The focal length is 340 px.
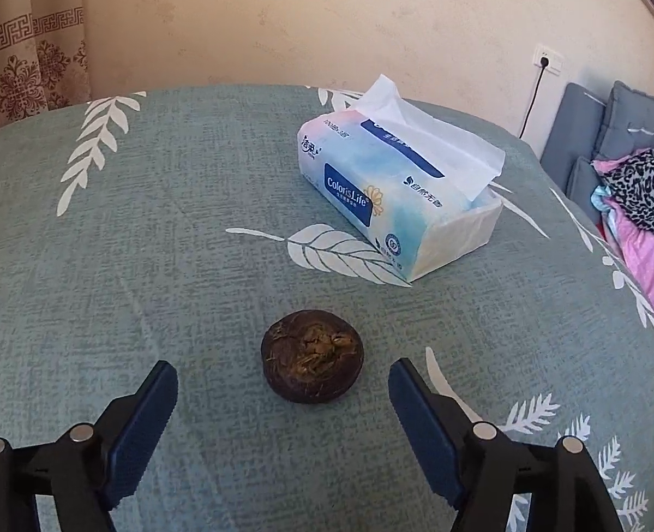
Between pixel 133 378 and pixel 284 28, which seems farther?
pixel 284 28

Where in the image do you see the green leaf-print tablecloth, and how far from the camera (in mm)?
[67, 296], 141 mm

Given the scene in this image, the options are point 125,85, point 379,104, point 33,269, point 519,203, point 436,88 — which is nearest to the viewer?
point 33,269

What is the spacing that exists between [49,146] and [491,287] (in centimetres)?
38.5

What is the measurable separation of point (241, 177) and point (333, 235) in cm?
8.4

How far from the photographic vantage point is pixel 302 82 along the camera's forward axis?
0.860 metres

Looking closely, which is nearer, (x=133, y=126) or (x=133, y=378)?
(x=133, y=378)

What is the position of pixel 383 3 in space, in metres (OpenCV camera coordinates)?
(0.190, -0.742, 0.732)

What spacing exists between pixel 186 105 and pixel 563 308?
0.363m

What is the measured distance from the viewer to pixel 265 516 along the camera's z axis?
10.0cm

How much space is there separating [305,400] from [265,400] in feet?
0.060

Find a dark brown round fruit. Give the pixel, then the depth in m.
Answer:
[311,356], 0.127 m

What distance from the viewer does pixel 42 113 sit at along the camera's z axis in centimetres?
23.9

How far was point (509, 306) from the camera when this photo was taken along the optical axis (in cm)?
19.6

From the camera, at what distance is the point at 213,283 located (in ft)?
0.547

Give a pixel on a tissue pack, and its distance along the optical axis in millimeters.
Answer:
[396,203], 175 millimeters

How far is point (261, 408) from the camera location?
0.425 ft

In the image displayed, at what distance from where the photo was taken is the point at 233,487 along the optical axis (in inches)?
4.14

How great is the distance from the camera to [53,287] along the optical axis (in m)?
0.142

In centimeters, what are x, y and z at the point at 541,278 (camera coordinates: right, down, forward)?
(16.7, 0.8, 22.2)
